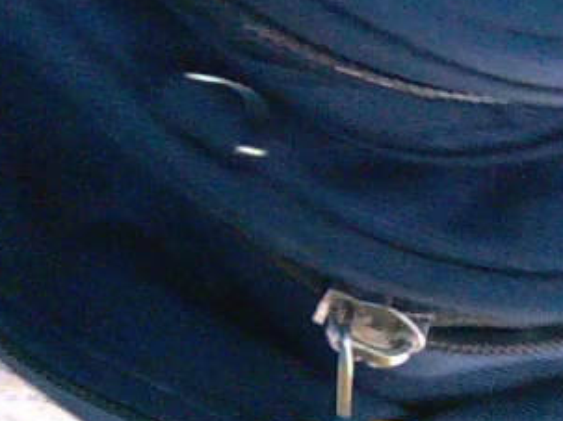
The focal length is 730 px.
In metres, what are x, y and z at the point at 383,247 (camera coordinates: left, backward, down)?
(-0.014, -0.100, 0.005)

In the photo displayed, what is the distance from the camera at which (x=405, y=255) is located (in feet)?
0.33

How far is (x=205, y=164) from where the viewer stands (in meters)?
0.10

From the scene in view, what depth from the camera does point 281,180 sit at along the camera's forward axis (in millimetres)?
100

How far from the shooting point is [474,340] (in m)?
0.11

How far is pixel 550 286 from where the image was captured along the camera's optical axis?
0.10 meters

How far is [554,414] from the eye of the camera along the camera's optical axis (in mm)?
120

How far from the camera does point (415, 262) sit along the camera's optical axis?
0.10 meters

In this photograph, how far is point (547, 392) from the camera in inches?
4.79

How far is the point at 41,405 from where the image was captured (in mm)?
169
